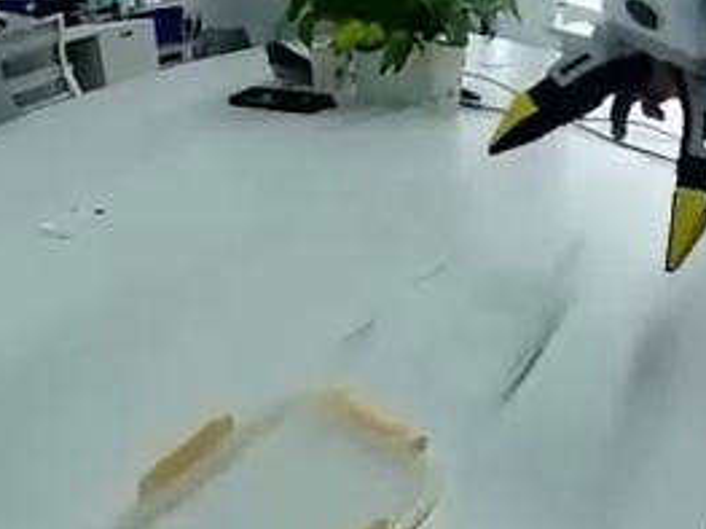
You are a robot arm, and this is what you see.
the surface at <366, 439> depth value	30.3 centimeters
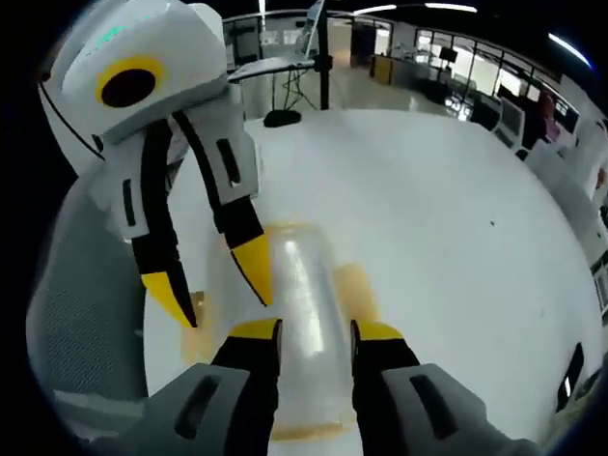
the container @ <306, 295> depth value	21.8 centimeters
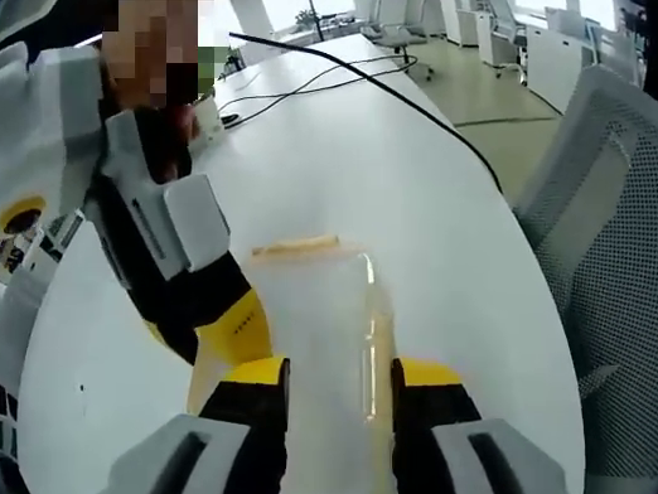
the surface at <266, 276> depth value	26.7 centimeters
